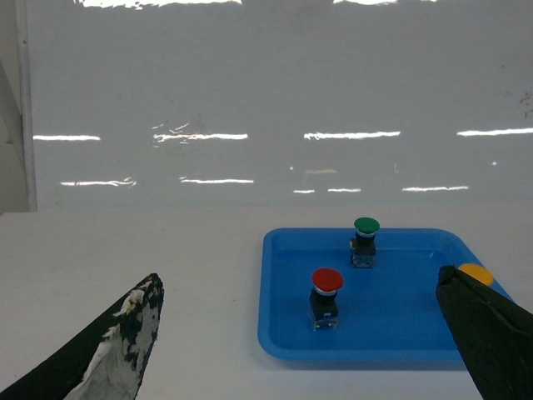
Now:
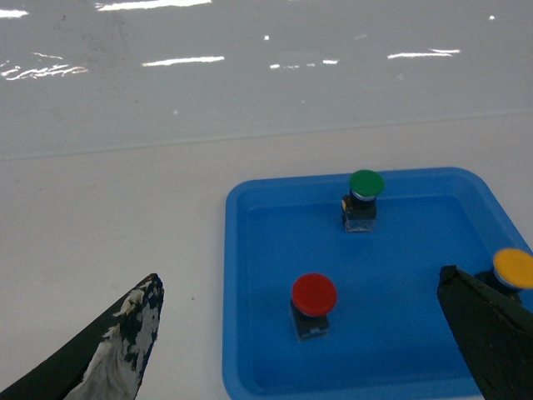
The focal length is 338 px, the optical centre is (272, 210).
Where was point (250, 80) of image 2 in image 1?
[285, 167]
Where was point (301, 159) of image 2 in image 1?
[320, 223]
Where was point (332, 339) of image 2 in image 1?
[341, 331]
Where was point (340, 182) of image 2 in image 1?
[349, 233]
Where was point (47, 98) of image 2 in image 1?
[141, 170]
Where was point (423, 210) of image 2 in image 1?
[414, 258]
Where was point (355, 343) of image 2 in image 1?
[359, 334]
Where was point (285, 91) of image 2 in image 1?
[309, 176]
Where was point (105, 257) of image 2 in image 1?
[169, 272]
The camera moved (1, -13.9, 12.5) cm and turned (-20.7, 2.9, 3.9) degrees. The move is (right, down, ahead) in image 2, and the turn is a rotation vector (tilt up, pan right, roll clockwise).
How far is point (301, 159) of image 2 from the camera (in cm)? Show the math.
Same point in image 1: (320, 223)
Lens distortion: small
With the camera's turn undone = (320, 223) rotated by (20.7, -2.9, -3.9) degrees = (301, 94)
Shift in y = 94 - 159 = -65 px
Pixels from centre = 94 - 210 = -116 px
Depth = (focal length * move down - pixels from centre * move ahead) / shift = (338 * (-13.9) - (-116) * 12.5) / (-65) = (-4698.2 - (-1450)) / (-65) = -3248.2 / (-65) = 50.0 cm
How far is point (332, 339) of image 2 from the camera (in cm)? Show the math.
Same point in image 1: (341, 331)
Lens distortion: small
With the camera's turn undone = (341, 331) rotated by (20.7, -2.9, -3.9) degrees = (323, 200)
Shift in y = 200 - 339 = -139 px
Pixels from centre = 200 - 210 = -10 px
Depth = (focal length * move down - pixels from centre * move ahead) / shift = (338 * (-13.9) - (-10) * 12.5) / (-139) = (-4698.2 - (-125)) / (-139) = -4573.2 / (-139) = 32.9 cm
